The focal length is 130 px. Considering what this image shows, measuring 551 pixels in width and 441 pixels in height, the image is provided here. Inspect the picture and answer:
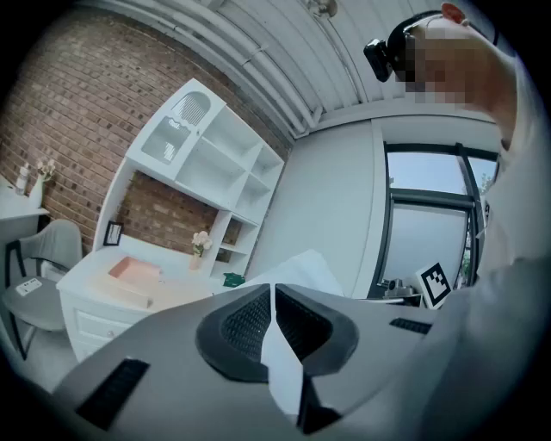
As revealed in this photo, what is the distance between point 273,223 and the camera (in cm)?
143.7

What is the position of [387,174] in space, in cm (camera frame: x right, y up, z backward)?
(110.3, 44.4, -96.3)

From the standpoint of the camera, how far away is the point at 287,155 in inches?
67.70

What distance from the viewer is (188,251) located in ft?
3.178

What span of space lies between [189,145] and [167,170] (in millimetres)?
198

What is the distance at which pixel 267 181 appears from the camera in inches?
48.01

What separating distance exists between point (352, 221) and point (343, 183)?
391 millimetres

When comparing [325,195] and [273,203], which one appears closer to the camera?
[325,195]

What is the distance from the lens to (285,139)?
1654 millimetres

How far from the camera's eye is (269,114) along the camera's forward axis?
1387 millimetres

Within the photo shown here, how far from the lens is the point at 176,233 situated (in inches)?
34.92

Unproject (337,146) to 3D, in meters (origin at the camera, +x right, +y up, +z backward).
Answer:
(0.732, 0.839, -1.268)

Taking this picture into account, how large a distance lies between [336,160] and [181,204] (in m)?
1.505

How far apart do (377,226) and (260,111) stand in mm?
1717

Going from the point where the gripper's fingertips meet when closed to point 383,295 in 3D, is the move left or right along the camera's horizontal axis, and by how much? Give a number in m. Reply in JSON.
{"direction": "right", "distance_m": 0.874}

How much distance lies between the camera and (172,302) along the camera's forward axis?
40.5cm

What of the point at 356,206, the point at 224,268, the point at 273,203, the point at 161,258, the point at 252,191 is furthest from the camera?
the point at 273,203

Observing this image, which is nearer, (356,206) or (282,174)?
(356,206)

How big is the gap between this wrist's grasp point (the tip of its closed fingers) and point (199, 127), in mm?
921

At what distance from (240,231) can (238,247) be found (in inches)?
6.31

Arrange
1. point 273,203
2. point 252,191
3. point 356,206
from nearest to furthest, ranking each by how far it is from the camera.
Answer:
point 356,206, point 252,191, point 273,203

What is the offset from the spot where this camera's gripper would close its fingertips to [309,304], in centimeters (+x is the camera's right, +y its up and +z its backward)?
(1.4, 0.3, 4.2)

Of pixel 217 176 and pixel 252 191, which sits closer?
pixel 217 176

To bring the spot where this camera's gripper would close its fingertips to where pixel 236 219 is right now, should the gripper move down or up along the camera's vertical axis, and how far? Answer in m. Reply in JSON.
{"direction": "up", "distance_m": 0.066}

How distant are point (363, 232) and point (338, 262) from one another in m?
0.291

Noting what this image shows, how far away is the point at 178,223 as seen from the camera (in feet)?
2.941

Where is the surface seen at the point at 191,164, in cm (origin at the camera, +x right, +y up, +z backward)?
(-60.8, 42.9, -84.5)
